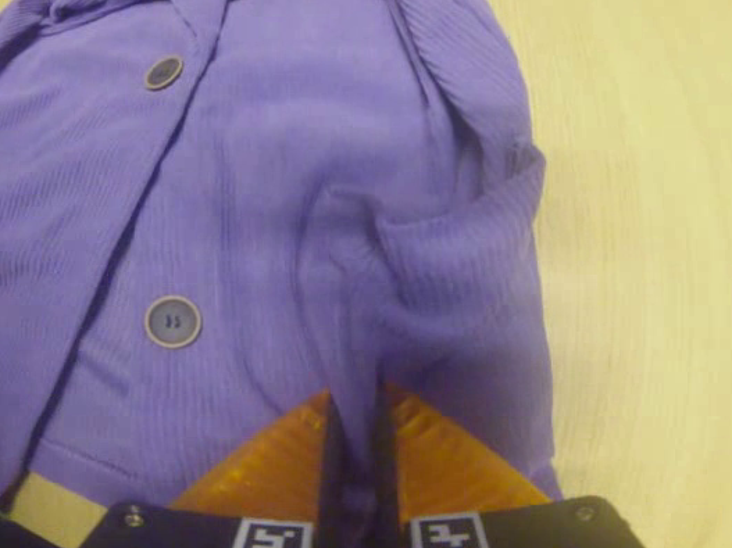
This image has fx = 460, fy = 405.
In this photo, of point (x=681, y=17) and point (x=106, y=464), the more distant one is point (x=681, y=17).
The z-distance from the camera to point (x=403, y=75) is 17 centimetres.
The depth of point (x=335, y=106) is 17 centimetres.
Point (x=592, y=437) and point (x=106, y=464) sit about 17 centimetres from each other.
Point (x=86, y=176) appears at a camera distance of 16 centimetres.
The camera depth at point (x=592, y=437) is 13 centimetres.
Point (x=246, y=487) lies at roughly 10 centimetres from the camera.
